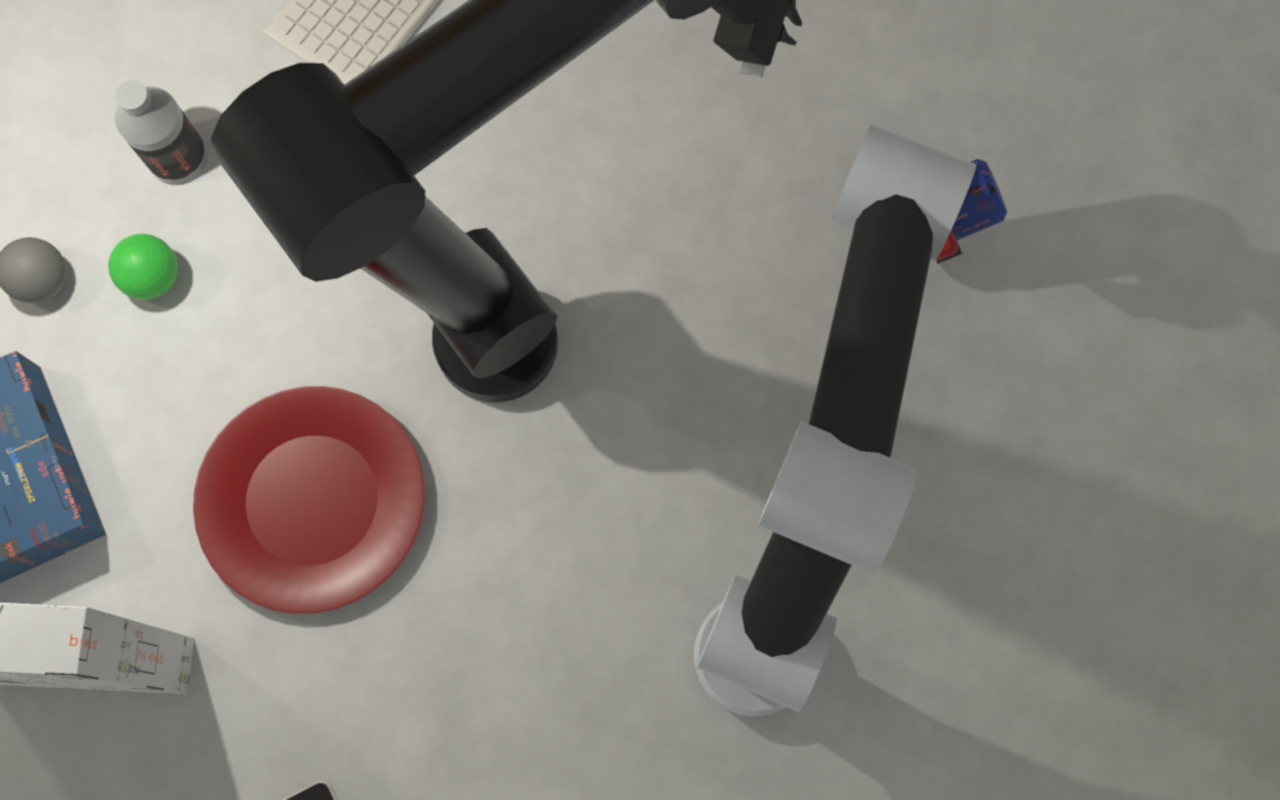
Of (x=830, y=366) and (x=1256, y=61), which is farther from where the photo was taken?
(x=1256, y=61)

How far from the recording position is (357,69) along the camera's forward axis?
5.038ft

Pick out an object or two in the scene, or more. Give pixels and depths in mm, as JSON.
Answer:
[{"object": "ball", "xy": [142, 266], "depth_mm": 1432}, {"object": "bottle", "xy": [160, 133], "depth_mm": 1419}]

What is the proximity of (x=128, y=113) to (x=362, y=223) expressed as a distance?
0.599 meters

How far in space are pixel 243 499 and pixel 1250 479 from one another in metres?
1.003

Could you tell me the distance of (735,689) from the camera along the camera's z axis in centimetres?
135.9

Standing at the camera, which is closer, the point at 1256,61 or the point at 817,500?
the point at 817,500

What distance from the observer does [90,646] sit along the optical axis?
114.3 centimetres

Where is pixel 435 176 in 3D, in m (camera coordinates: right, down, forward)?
(-0.216, -0.236, 1.524)

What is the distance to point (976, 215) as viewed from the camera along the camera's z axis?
4.533 ft

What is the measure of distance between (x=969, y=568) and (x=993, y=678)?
10.8 centimetres

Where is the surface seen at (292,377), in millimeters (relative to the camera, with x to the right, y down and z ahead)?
(-353, -23, 1470)

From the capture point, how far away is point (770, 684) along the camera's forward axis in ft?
3.981

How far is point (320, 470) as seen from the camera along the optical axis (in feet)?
4.731

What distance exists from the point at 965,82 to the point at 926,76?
42 millimetres

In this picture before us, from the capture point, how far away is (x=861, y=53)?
1560 millimetres

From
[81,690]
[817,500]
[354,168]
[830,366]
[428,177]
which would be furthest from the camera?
[428,177]

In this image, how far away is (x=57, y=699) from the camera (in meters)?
1.390
